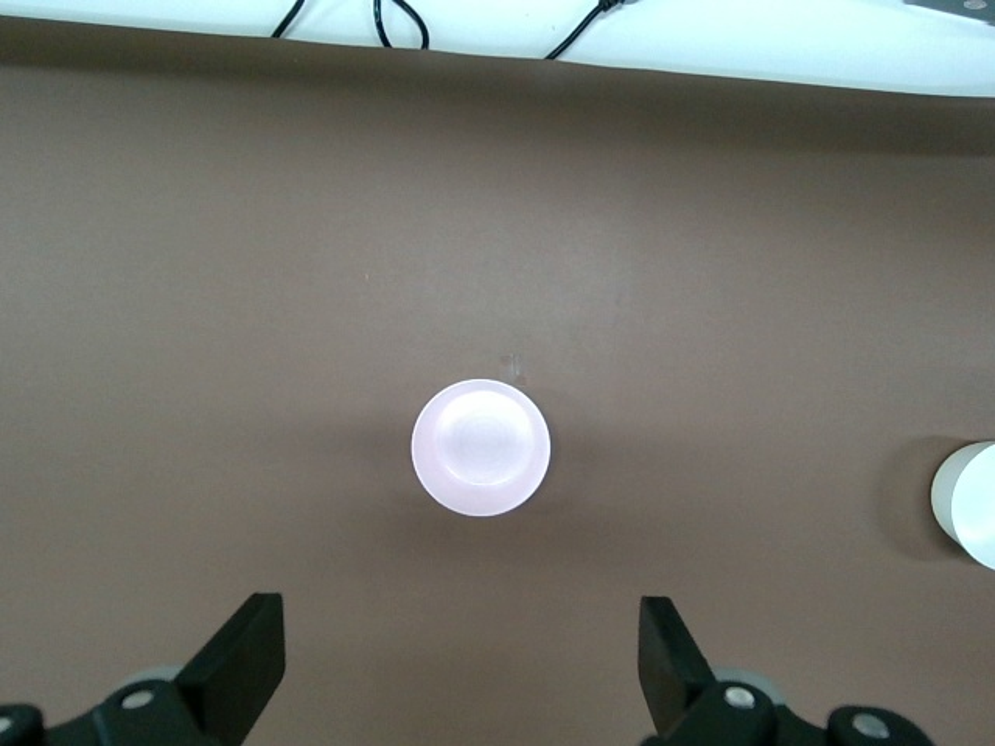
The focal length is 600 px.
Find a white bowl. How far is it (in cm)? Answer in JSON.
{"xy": [482, 434], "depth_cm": 56.2}
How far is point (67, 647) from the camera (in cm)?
58.0
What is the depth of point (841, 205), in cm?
54.5
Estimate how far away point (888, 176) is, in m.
0.54
